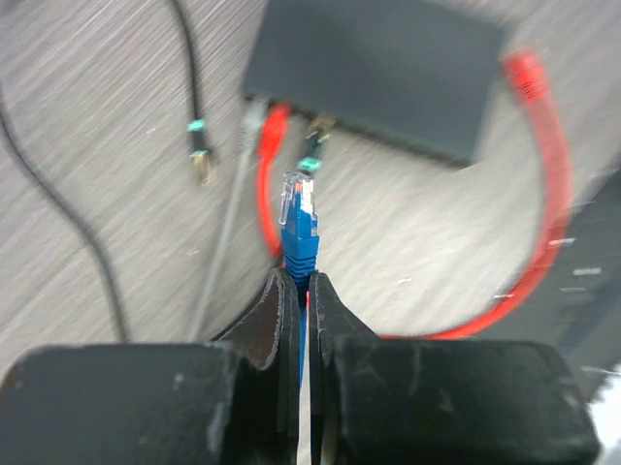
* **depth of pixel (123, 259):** 24.4 cm.
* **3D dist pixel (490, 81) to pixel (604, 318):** 18.7 cm.
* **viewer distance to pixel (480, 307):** 26.4 cm.
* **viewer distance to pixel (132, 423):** 3.0 cm.
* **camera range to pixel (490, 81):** 24.7 cm.
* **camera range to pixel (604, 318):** 27.0 cm.
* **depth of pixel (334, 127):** 26.1 cm.
